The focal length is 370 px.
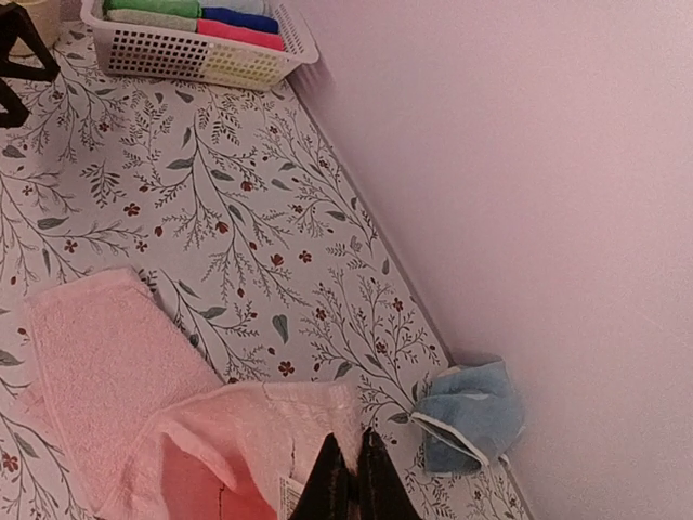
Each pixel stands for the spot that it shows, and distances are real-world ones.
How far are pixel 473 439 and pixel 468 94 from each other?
424 millimetres

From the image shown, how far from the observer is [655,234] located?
30.3 cm

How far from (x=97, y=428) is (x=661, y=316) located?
0.575 metres

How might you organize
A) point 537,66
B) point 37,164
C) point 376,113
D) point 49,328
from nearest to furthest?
1. point 49,328
2. point 37,164
3. point 537,66
4. point 376,113

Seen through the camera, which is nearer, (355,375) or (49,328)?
(49,328)

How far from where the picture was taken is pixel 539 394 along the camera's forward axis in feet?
1.443

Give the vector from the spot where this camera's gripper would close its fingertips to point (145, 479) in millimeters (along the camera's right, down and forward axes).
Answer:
(-172, 135, 147)

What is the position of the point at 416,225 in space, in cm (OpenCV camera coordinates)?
(9.8, -4.6, 52.7)

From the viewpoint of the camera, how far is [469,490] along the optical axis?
0.416 m

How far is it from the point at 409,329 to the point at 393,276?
0.079 metres

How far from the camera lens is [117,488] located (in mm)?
223

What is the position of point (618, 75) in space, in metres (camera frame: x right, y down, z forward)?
(0.289, -0.195, 0.288)

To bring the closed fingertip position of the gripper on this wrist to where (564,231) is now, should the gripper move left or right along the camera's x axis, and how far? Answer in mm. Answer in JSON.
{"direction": "right", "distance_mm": 251}

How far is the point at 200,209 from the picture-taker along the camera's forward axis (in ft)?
1.301

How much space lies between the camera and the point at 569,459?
41.8cm

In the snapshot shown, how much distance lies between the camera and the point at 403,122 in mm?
499

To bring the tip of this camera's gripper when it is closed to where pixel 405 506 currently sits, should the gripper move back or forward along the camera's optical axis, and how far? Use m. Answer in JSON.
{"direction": "back", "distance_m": 0.034}

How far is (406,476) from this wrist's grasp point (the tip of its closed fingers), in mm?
358

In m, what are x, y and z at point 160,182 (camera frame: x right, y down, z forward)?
(-0.215, -0.086, 0.381)

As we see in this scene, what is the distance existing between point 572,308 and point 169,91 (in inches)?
23.89

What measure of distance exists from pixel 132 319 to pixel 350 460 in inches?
11.63

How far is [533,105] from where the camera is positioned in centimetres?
36.8

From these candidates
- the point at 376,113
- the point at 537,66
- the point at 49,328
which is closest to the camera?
the point at 49,328

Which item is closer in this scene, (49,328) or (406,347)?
(49,328)

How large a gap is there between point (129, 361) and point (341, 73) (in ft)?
1.675

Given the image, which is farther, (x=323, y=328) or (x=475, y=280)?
(x=475, y=280)

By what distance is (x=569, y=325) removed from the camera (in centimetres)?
39.7
